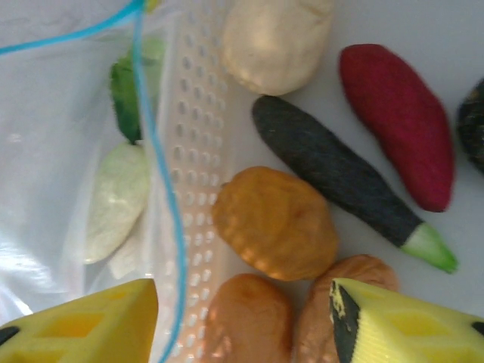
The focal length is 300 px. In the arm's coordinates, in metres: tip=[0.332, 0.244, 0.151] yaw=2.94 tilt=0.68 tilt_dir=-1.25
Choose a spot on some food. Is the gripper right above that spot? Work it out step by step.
Food: at (276, 223)
Going straight down, the gripper lands at: (299, 258)
Error right in the picture ≈ -0.012 m
Error up in the picture ≈ 0.020 m
Picture right, in the arm's axes = (cos(yaw), sin(yaw)) = (cos(2.94), sin(2.94)) = (-0.980, 0.200)
Picture up, in the arm's axes = (-sin(yaw), cos(yaw)) = (-0.200, -0.980)
Move = error right × picture right + error up × picture up = -0.012 × (-0.980, 0.200) + 0.020 × (-0.200, -0.980) = (0.008, -0.022) m
Goal = tip + move = (0.332, 0.244) + (0.008, -0.022) = (0.340, 0.222) m
Distance to move = √(0.008² + (-0.022)²) = 0.023 m
Lined up (within 0.02 m)? 0.023 ≥ 0.02, so no
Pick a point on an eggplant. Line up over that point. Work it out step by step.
Eggplant: at (333, 178)
Going straight down, the gripper lands at: (299, 258)
Error right in the picture ≈ 0.019 m
Error up in the picture ≈ 0.048 m
Picture right, in the arm's axes = (cos(yaw), sin(yaw)) = (cos(2.94), sin(2.94)) = (-0.980, 0.200)
Picture up, in the arm's axes = (-sin(yaw), cos(yaw)) = (-0.200, -0.980)
Move = error right × picture right + error up × picture up = 0.019 × (-0.980, 0.200) + 0.048 × (-0.200, -0.980) = (-0.028, -0.043) m
Goal = tip + move = (0.332, 0.244) + (-0.028, -0.043) = (0.304, 0.201) m
Distance to move = √((-0.028)² + (-0.043)²) = 0.051 m
Already lined up (within 0.02 m)? 0.051 ≥ 0.02, so no
